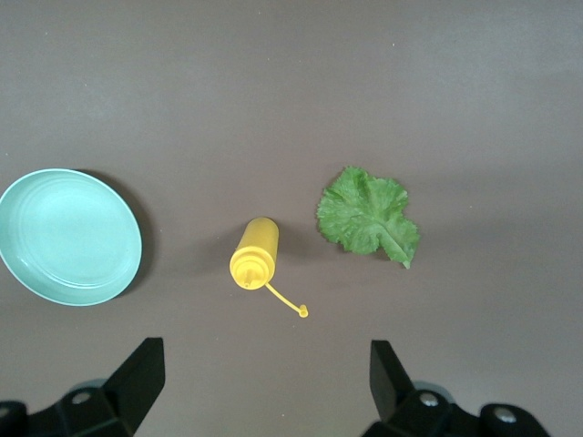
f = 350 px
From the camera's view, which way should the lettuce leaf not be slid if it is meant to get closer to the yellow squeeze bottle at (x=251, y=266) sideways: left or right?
right
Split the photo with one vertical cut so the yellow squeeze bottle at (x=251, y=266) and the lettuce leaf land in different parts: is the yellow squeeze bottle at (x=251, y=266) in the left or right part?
left
